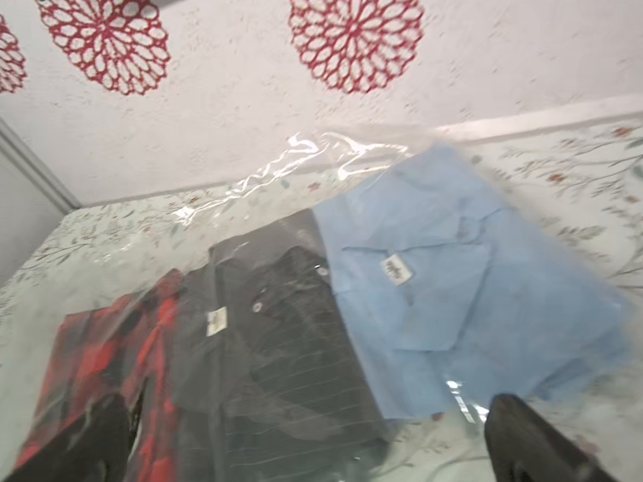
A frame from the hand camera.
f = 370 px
viewer distance to the surface at (371,7) = 43.5 centimeters
depth offset the surface at (22,433) relative to the surface at (182,471) = 11.2 centimeters
foreground pick, the surface at (191,58) vs the surface at (50,137) = The surface at (191,58)
